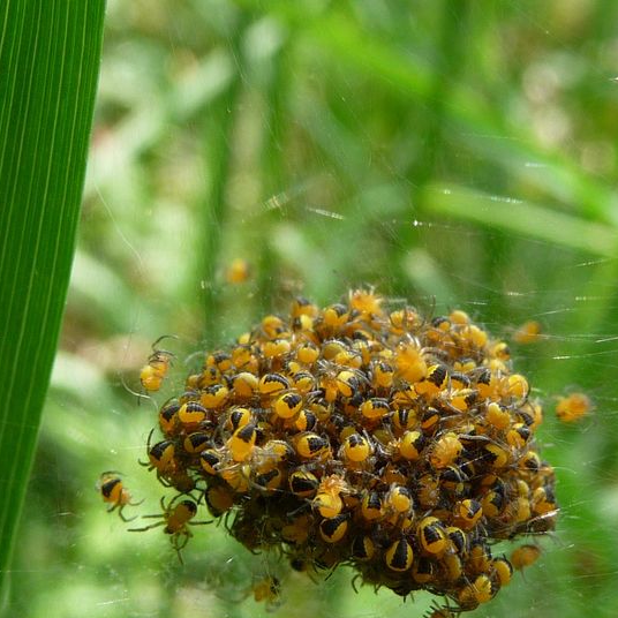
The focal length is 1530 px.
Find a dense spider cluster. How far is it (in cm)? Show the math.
Position in the image: (363, 450)
Edges: (145, 387), (554, 491)
Span in the image = √((554 - 145)² + (491 - 387)²) = 422 px
True span ≈ 2.0 cm
Distance from the camera = focal length × true span / span in the image = 1530 × 2.0 / 422 = 7.3 cm
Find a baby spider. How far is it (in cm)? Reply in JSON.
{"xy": [174, 521], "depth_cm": 7.8}
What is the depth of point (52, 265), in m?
0.070
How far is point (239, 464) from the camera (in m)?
0.072
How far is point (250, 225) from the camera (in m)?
0.094
